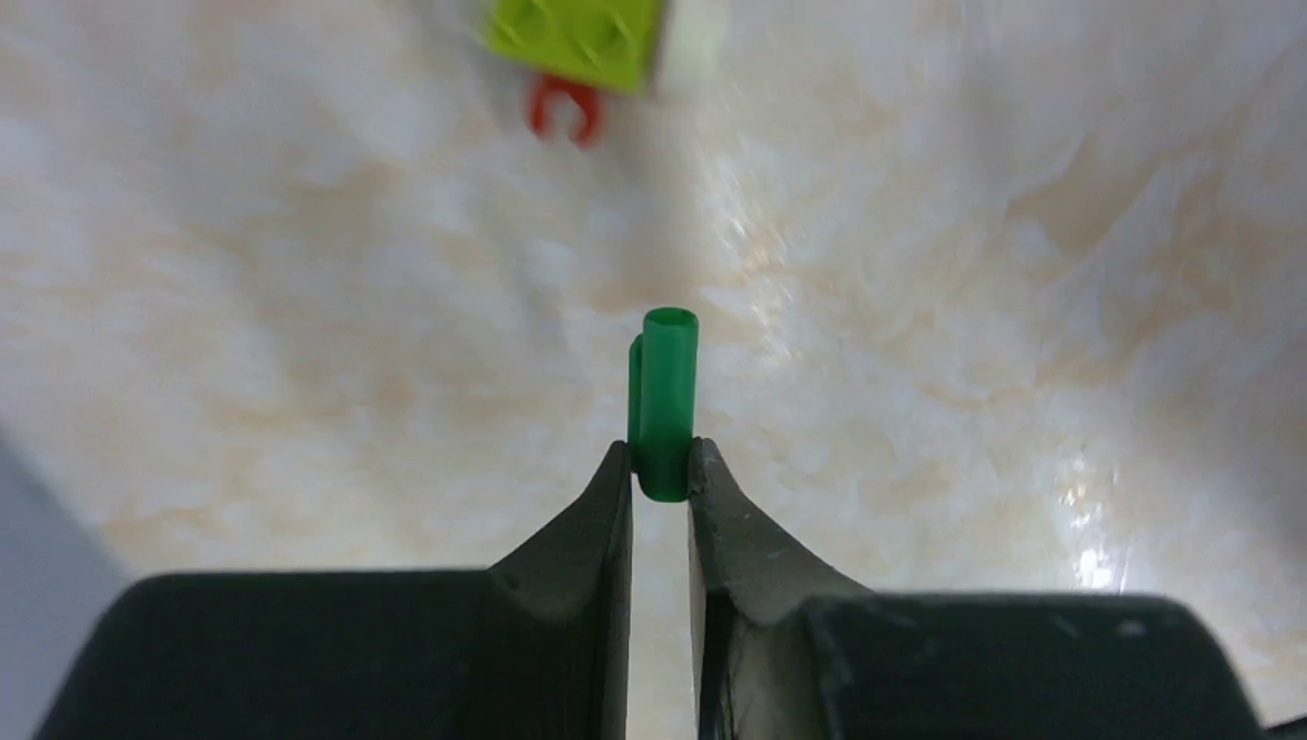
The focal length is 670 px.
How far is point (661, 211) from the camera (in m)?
0.18
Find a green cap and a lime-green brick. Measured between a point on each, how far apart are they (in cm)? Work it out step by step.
Green cap: at (666, 401), depth ≈ 13.7 cm
Lime-green brick: at (578, 34), depth ≈ 12.6 cm
Offset across the image ≈ 7.2 cm
Depth offset = 13.7 - 12.6 = 1.1 cm
Straight-line distance = √(offset across the image² + depth offset²) = √(7.2² + 1.1²) = 7.3 cm
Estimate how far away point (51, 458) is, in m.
0.20
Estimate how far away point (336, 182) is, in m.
0.18
